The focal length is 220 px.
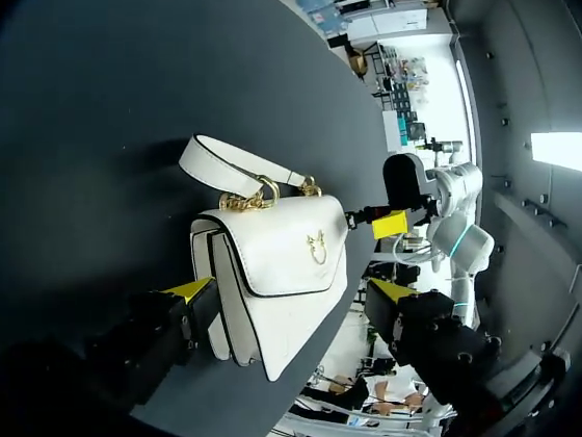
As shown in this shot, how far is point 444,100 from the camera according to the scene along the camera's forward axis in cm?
374.3

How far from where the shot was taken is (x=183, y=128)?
0.477 ft

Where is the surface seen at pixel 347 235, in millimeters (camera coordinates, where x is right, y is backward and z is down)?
(129, -489, 40)

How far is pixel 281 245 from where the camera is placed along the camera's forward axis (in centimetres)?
16.8

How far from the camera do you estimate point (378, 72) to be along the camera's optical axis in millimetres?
4089

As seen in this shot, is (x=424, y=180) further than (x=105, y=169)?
Yes

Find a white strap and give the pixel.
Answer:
(235, 161)

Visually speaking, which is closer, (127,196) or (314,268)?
(127,196)

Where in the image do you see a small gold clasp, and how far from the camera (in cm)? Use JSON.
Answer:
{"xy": [316, 248], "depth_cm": 21.4}

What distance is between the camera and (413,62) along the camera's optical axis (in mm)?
3729

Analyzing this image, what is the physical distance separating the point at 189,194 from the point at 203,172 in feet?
0.17

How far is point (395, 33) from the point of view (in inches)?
116.75

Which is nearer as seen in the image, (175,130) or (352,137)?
(175,130)

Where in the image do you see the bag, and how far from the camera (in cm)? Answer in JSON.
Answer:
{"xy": [271, 272], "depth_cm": 15.5}

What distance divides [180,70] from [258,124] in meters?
0.11

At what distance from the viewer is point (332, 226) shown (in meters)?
0.25

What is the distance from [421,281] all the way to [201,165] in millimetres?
5552

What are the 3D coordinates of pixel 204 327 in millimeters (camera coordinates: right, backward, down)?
(-40, -88, 51)

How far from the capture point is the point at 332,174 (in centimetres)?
40.7

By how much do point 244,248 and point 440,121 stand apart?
5.74 m
